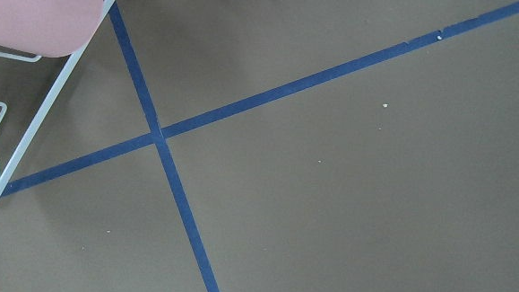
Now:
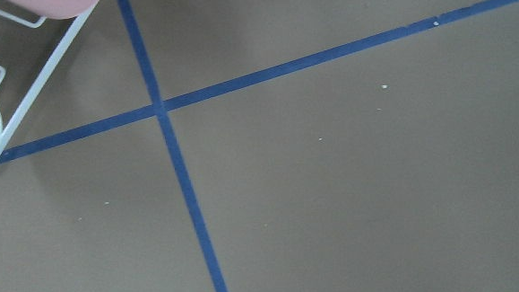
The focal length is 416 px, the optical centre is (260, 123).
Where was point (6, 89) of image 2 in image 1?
[8, 124]
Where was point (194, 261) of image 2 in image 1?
[198, 287]
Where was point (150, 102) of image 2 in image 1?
[148, 130]
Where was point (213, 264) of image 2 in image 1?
[217, 291]
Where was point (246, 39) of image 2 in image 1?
[243, 63]
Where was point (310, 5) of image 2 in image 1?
[308, 25]
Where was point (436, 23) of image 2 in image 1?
[439, 38]
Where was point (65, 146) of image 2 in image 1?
[67, 177]
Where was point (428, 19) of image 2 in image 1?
[432, 33]
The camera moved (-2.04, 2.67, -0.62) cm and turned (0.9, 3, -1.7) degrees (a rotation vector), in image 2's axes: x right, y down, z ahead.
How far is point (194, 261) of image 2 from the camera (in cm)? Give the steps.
Match in image 1: (198, 287)
Lens distortion: small
Corrected for the turn = (198, 287) rotated by (-0.9, -3, 1.7) degrees = (170, 294)
Disparity in y = 294 - 261 = 33 px
Pixels from centre = 294 - 123 = 171 px
Depth = (focal length * move down - pixels from centre * move ahead) / disparity = (416 * 2.67 - 171 * (-0.62)) / 33 = (1110.72 - (-106.02)) / 33 = 1216.74 / 33 = 36.9 cm
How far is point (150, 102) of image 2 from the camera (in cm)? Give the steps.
Match in image 1: (148, 130)
Lens distortion: small
Corrected for the turn = (148, 130) rotated by (-0.9, -3, 1.7) degrees = (124, 133)
Disparity in y = 133 - 102 = 31 px
Pixels from centre = 133 - 123 = 10 px
Depth = (focal length * move down - pixels from centre * move ahead) / disparity = (416 * 2.67 - 10 * (-0.62)) / 31 = (1110.72 - (-6.2)) / 31 = 1116.92 / 31 = 36.0 cm
